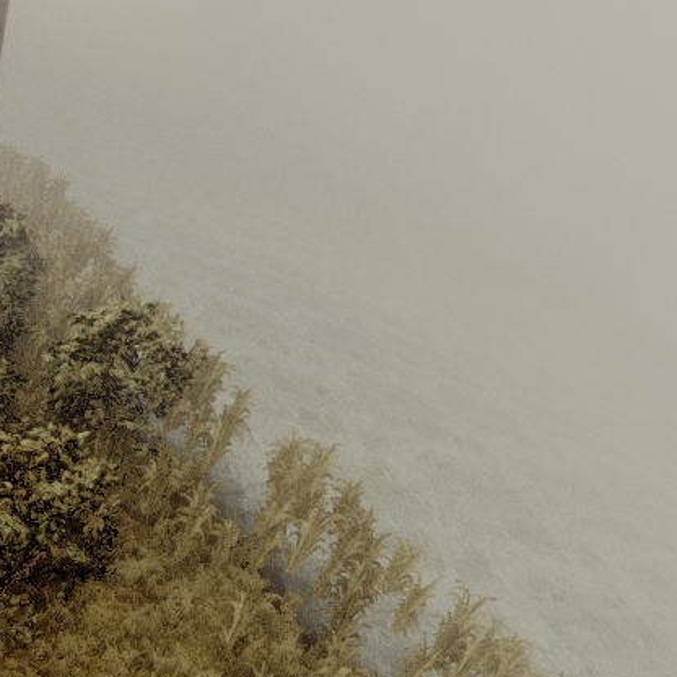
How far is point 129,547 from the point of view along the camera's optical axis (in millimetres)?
8827

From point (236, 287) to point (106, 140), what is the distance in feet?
104

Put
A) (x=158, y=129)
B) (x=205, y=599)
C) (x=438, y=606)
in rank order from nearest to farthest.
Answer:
(x=205, y=599)
(x=438, y=606)
(x=158, y=129)

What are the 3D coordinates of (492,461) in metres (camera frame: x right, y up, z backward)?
(5.56, -4.58, -19.48)

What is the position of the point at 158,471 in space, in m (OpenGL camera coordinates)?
(-3.42, -2.52, -9.42)

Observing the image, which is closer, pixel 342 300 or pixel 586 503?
pixel 586 503

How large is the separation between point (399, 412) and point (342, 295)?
1300cm

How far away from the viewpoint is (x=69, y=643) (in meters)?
7.12

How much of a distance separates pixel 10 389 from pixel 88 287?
23.1ft

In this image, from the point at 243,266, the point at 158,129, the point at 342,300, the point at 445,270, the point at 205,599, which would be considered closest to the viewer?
the point at 205,599

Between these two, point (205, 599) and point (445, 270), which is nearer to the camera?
point (205, 599)

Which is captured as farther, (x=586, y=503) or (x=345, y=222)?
(x=345, y=222)

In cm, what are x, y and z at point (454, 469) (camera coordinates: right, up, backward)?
(384, -445, -1767)

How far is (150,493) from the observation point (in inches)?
371

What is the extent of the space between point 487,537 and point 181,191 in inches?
1363

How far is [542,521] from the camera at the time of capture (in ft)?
56.0

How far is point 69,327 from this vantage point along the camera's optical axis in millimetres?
12530

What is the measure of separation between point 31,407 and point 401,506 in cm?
971
